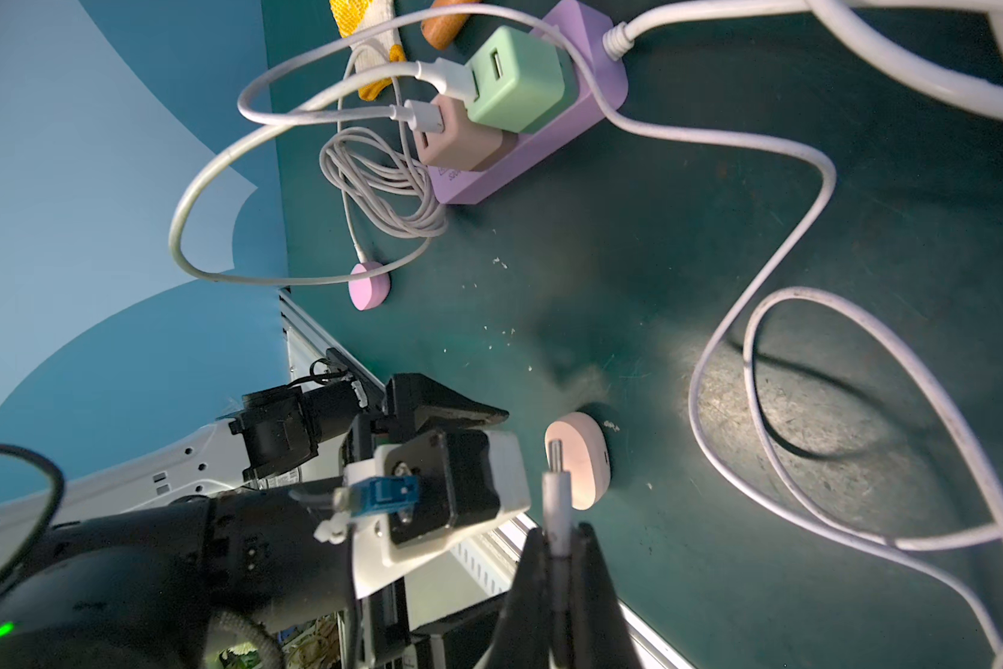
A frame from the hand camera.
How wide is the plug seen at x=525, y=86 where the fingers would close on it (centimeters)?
5.4 cm
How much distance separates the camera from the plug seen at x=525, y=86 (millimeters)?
190 mm
